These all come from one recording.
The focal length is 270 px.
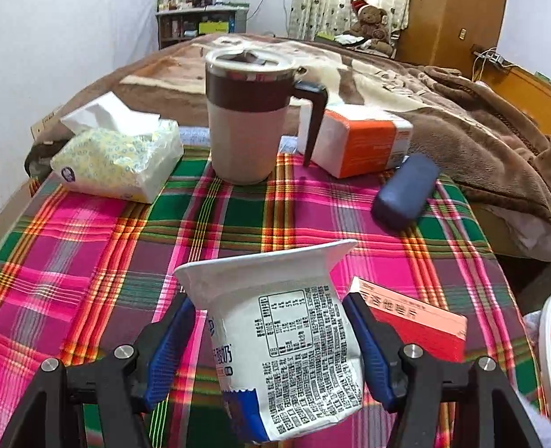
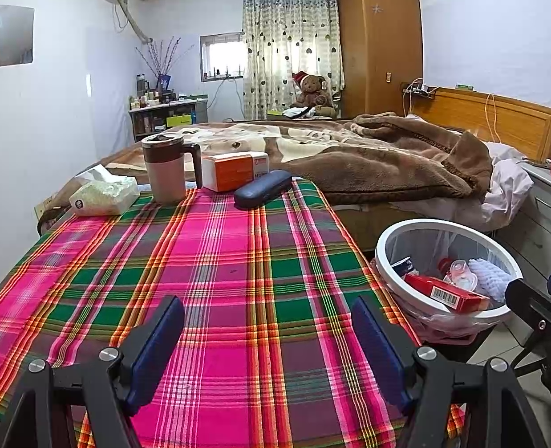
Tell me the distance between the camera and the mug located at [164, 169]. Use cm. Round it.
The mug located at [164, 169] sits about 50 centimetres away.
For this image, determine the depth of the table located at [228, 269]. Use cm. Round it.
Roughly 34 centimetres from the viewpoint.
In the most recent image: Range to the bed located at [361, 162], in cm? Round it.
That's 83 centimetres.
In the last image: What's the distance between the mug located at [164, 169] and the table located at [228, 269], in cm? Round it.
About 27 centimetres, straight-line.
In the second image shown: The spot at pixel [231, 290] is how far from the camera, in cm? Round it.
Somewhere near 30 centimetres.
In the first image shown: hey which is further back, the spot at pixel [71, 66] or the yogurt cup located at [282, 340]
The spot at pixel [71, 66] is further.
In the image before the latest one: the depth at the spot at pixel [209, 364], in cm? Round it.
Close to 16 centimetres.
